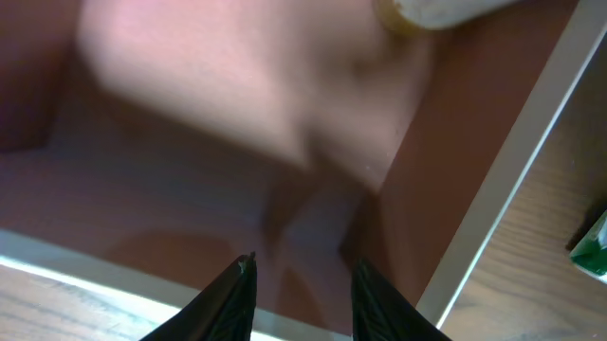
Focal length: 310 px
Exercise: find the lateral displacement from the fingertips to the Pantene bottle. I need it in inches.
Answer: 2.0 inches right
Tell me whether the Pantene bottle is above or below the gripper axis in the wrist view, and how far. I need it in inches.
Answer: 3.0 inches up
Suppose you drive the end effector forward by 2 inches. Would you still come up short of the Pantene bottle? Write 1 for yes and 0 for no.
Answer: 1
